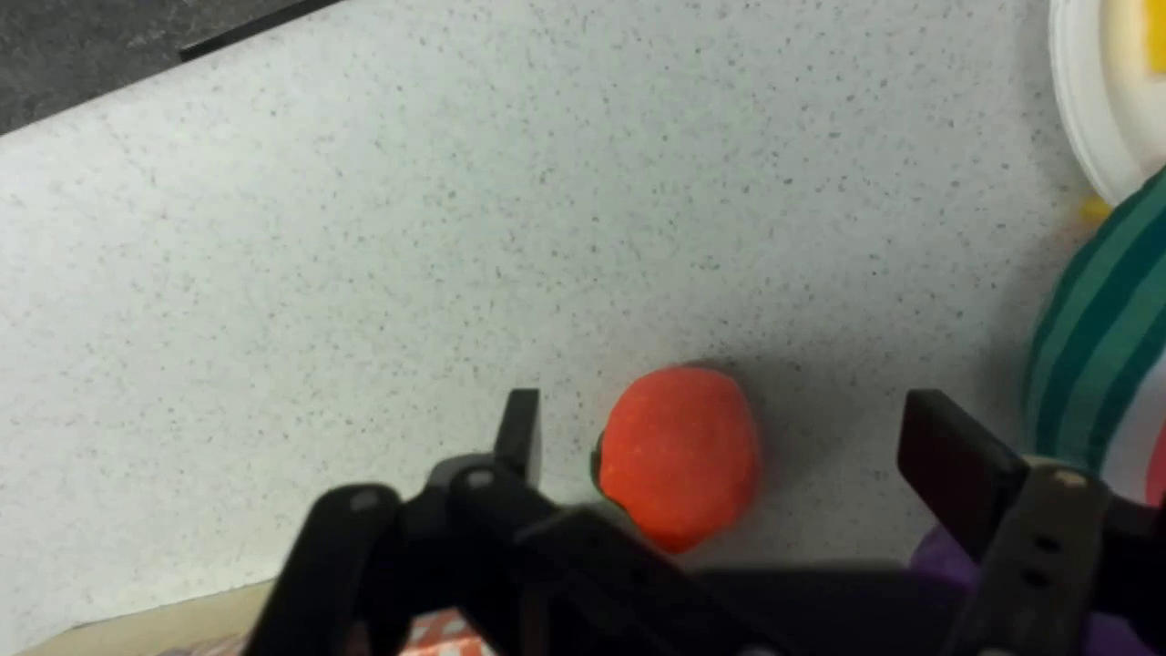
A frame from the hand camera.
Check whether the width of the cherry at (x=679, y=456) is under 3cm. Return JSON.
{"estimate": false}
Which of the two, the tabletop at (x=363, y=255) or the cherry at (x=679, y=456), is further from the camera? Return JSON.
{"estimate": "tabletop"}
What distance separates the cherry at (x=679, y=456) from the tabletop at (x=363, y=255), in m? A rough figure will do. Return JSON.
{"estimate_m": 0.13}
